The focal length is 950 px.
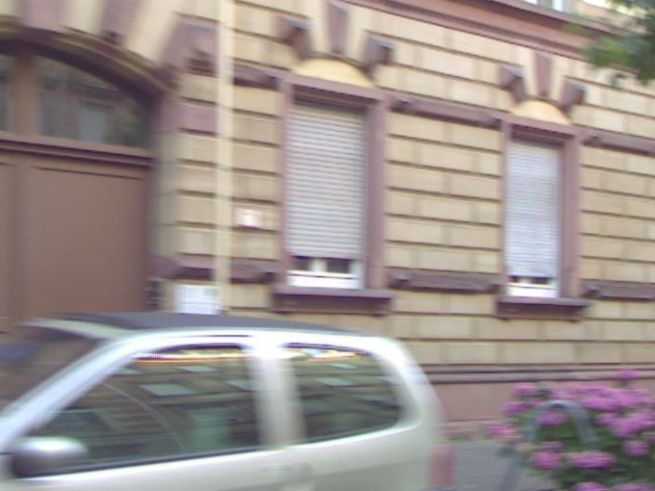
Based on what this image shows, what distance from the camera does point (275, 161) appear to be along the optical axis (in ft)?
32.5

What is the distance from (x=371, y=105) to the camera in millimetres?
10786

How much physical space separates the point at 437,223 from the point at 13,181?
203 inches

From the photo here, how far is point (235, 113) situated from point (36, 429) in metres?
6.29

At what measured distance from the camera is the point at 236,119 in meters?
9.54

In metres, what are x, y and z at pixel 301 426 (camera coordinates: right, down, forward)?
(-0.14, 0.86, 4.71)

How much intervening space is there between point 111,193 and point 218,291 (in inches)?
55.1

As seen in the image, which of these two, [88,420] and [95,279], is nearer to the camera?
[88,420]

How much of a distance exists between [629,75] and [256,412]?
4.83 m

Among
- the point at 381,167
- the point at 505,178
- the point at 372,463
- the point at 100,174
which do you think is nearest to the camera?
the point at 372,463

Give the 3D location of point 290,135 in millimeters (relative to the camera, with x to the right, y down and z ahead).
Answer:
(-420, -1122, 10204)

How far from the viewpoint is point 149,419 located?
4.32 meters

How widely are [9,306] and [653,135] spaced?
9.62 m

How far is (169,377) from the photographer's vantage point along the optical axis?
425cm

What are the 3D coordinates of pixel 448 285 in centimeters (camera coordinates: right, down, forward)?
(136, 46, 1146)

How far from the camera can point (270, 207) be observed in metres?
9.76

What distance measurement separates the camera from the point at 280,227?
10.0m

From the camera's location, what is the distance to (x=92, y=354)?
3.85m

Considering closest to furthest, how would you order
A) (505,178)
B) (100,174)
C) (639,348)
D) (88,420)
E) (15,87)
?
1. (88,420)
2. (15,87)
3. (100,174)
4. (505,178)
5. (639,348)

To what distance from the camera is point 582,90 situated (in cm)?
1312

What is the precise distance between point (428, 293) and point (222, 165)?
3.07 meters

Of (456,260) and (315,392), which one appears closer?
(315,392)

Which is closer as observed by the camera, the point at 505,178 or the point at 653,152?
the point at 505,178
